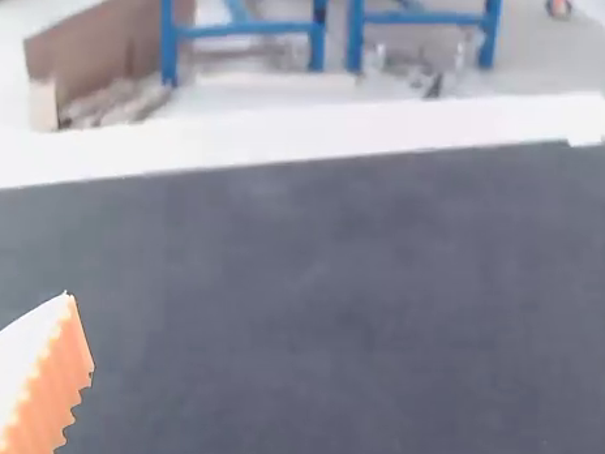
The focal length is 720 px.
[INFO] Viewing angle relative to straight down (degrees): 56
